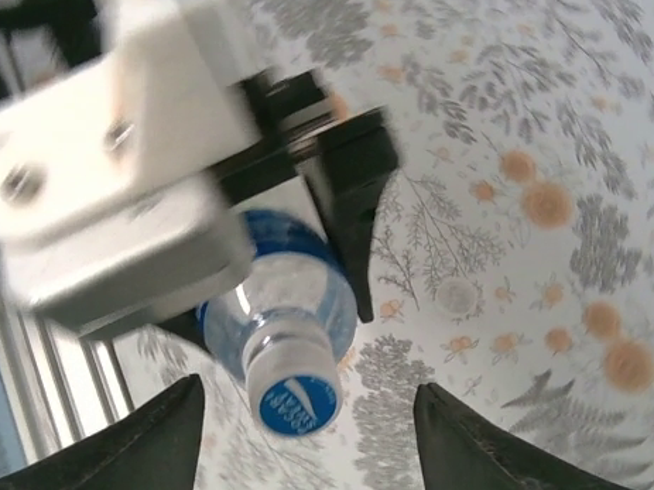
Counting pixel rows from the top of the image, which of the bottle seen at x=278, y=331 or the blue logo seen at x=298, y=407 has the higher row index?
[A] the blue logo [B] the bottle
A
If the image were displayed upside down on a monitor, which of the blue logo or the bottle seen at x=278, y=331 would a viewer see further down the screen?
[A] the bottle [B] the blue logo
A
